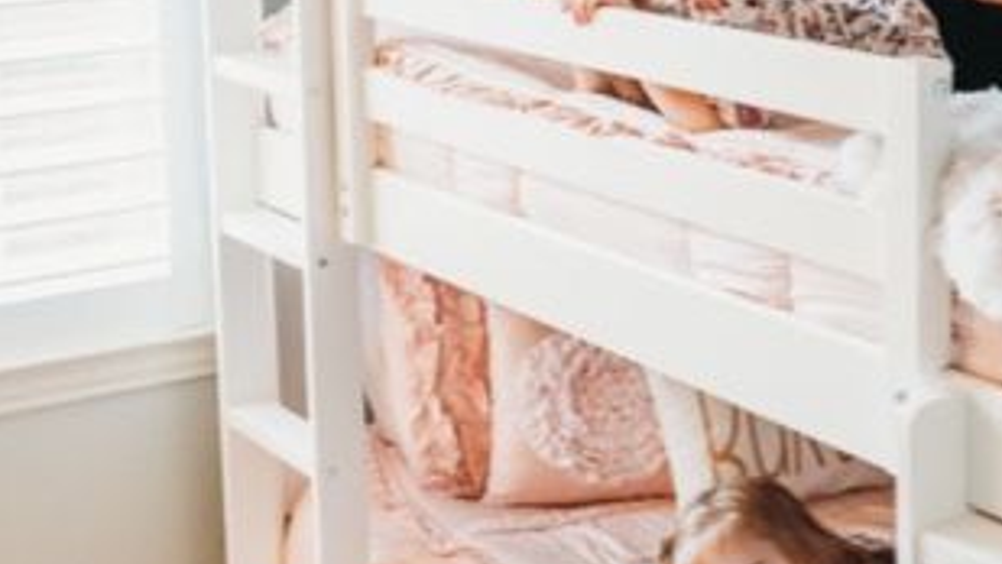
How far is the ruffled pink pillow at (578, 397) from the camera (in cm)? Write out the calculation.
Opposite edges: (504, 310), (504, 507)
Physical size ≈ 25.7 cm
Apparent size = 507 − 310 = 197 px
Focal length ≈ 2130 px
Distance = focal length × physical size ÷ apparent size = 2130 × 25.7 ÷ 197 = 277.9 cm
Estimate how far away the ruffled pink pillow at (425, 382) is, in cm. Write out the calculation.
Opposite edges: (425, 275), (432, 492)
Physical size ≈ 28.9 cm
Apparent size = √((432 − 425)² + (492 − 275)²) = 217 px
Distance = focal length × physical size ÷ apparent size = 2130 × 28.9 ÷ 217 = 283.7 cm
